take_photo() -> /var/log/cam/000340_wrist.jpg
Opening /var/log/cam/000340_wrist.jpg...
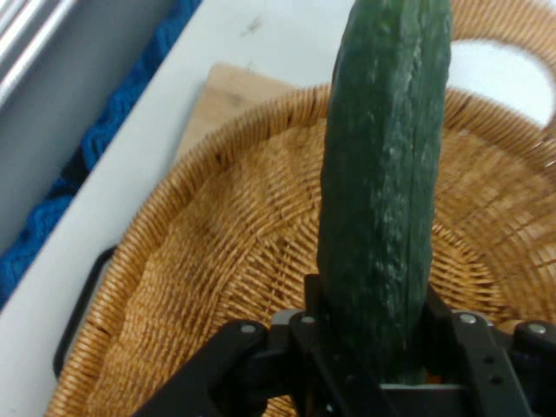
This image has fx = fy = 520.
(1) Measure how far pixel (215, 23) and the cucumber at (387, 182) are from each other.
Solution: around 27.2 centimetres
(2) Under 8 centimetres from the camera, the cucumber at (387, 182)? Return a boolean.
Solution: false
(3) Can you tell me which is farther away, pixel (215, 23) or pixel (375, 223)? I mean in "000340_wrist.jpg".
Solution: pixel (215, 23)
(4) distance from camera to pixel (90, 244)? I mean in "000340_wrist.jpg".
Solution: around 33.4 centimetres
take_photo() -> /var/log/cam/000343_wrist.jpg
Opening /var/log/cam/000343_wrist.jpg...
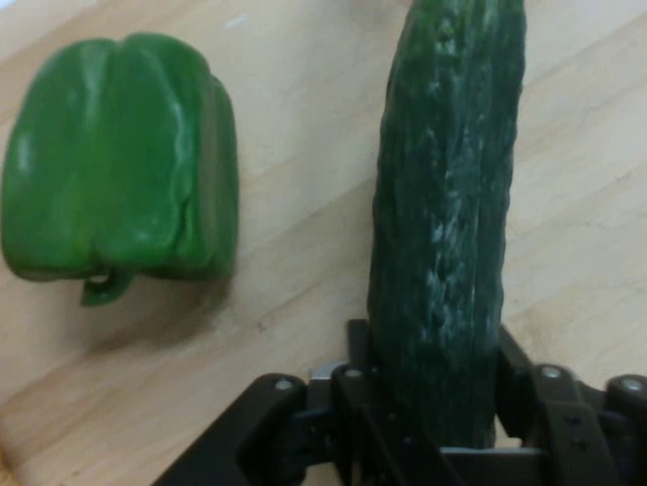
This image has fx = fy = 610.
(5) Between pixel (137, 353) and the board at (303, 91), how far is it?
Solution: around 10.5 centimetres
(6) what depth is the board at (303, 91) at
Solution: around 20.9 centimetres
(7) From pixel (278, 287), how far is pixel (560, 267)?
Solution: around 9.5 centimetres
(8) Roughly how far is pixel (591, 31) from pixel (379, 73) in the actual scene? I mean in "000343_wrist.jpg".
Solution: around 7.4 centimetres
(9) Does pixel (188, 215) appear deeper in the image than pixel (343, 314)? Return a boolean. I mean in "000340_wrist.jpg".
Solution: true
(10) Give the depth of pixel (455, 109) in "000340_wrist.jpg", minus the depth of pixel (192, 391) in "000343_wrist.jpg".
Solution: 6.6 centimetres
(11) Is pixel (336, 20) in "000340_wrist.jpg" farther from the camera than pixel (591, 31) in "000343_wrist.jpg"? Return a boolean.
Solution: true
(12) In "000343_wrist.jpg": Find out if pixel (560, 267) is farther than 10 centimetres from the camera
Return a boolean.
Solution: true
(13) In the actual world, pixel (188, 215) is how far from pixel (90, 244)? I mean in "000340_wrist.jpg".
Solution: around 9.3 centimetres
